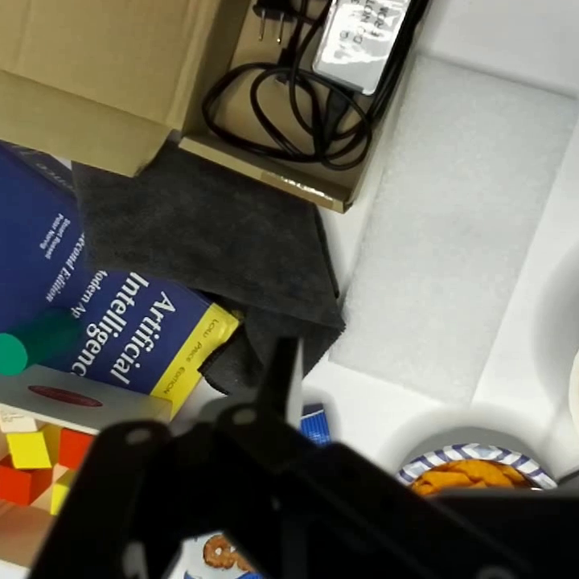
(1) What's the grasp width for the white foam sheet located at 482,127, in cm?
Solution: around 11.3 centimetres
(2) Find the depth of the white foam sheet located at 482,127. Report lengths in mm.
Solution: around 402 millimetres
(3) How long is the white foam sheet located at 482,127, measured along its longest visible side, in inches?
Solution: around 9.1 inches
